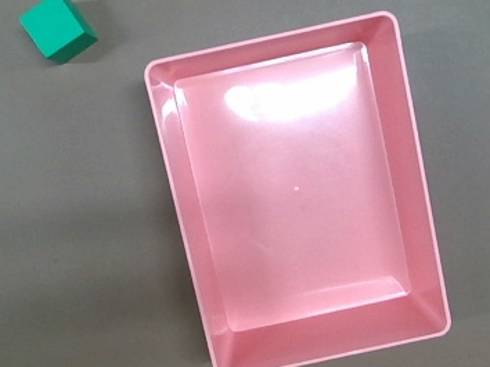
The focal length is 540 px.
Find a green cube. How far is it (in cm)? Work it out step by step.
Location: (57, 27)
Endpoints: (36, 45), (80, 12)
Apparent span = √((80 − 36)² + (45 − 12)²) = 55 px
Physical span ≈ 5.7 cm
Depth = focal length × physical span / apparent span = 540 × 5.7 / 55 = 56.0 cm
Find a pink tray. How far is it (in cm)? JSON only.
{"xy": [183, 173], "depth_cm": 57.5}
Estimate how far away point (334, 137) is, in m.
0.605
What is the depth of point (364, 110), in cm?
60.1
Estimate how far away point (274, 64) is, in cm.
59.3
